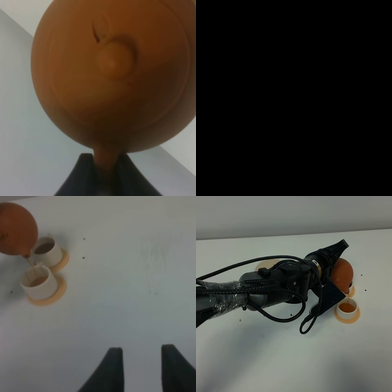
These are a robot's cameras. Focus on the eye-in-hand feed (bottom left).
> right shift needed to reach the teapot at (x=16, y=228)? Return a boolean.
false
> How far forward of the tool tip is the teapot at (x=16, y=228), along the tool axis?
about 0.317 m
